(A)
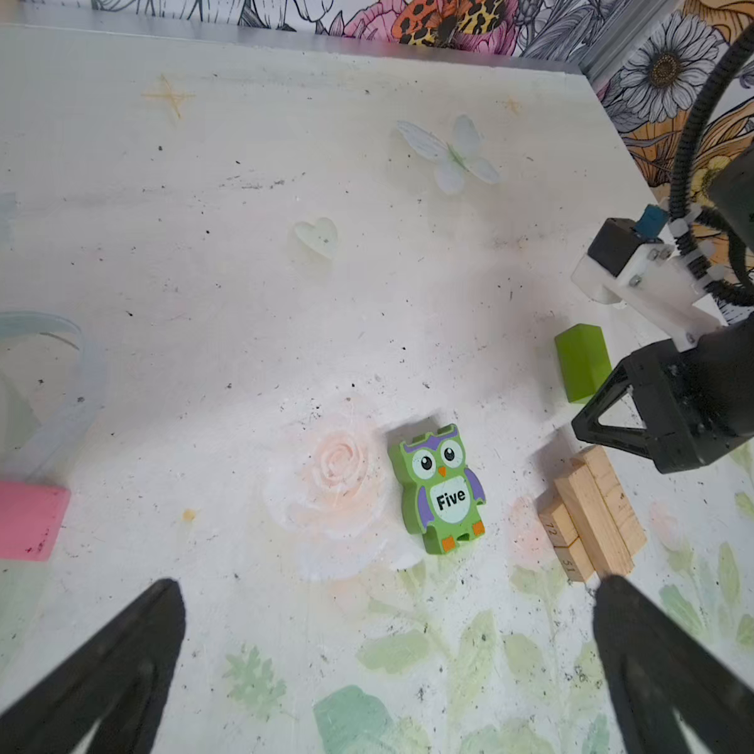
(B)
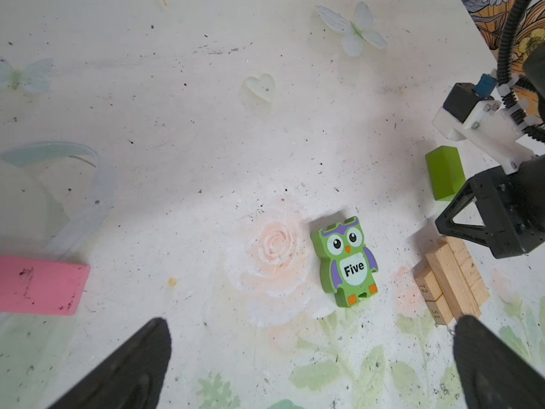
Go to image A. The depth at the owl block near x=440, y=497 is 27 centimeters.
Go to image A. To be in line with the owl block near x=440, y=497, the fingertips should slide 3 centimeters to the right.
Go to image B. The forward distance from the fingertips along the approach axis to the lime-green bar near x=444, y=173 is 26 centimeters.
